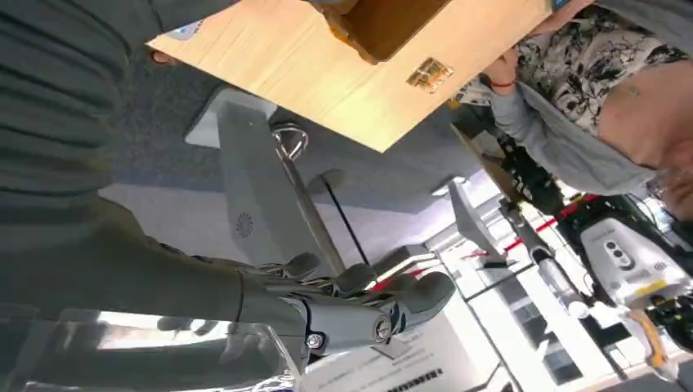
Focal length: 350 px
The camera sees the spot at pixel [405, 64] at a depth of 0.52 m.
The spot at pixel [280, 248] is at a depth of 1.17 m.
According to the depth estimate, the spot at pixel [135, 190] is 1.65 m from the camera.
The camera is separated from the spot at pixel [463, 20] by 0.49 m.
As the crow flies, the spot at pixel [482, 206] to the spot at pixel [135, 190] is 4.87 m.
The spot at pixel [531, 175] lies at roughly 1.77 m from the camera.
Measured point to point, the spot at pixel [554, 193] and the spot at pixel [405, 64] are 1.49 m apart.
